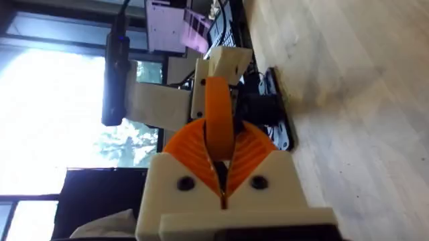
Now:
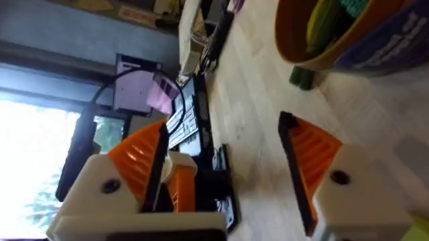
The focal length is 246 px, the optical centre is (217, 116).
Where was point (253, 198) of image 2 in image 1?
[311, 120]
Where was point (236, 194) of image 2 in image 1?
[291, 118]
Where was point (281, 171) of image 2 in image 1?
[351, 84]
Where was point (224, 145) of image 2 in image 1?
[271, 69]
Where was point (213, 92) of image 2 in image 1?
[254, 11]
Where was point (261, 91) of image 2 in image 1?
out of view
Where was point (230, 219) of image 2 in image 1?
[285, 145]
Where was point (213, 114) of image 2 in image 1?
[255, 38]
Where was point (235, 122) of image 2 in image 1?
[285, 39]
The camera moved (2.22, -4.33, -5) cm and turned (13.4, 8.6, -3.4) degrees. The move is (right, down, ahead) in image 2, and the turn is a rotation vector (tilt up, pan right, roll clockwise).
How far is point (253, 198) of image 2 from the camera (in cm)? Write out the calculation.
In image 1: (311, 120)
Lens distortion: small
With the camera's turn undone = (311, 120) rotated by (-13.4, -8.6, 3.4) degrees = (271, 182)
Shift in x = 271 - 253 = 18 px
Pixels from centre = 271 - 217 = 54 px
Depth = (focal length * move right - pixels from centre * move ahead) / shift = (246 * 2.22 - 54 * (-5)) / 18 = (546.12 - (-270)) / 18 = 816.12 / 18 = 45.3 cm
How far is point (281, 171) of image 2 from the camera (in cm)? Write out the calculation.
In image 1: (351, 84)
Lens distortion: small
With the camera's turn undone = (351, 84) rotated by (-13.4, -8.6, 3.4) degrees = (306, 149)
Shift in x = 306 - 281 = 25 px
Pixels from centre = 306 - 217 = 89 px
Depth = (focal length * move right - pixels from centre * move ahead) / shift = (246 * 2.22 - 89 * (-5)) / 25 = (546.12 - (-445)) / 25 = 991.12 / 25 = 39.6 cm
